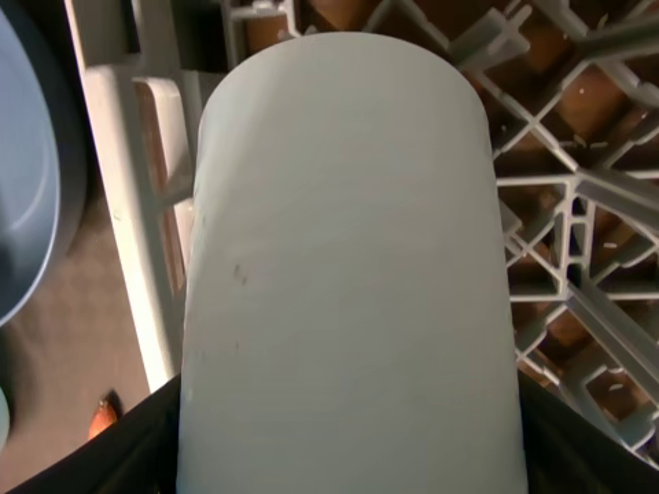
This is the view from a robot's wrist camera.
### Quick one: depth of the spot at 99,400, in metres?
0.275 m.

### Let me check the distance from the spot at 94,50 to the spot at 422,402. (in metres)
0.119 m.

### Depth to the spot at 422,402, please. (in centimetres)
6.6 cm.

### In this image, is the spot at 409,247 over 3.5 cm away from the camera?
Yes.

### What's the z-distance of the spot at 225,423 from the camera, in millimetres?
69 mm.

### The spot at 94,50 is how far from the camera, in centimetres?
11.7 cm.

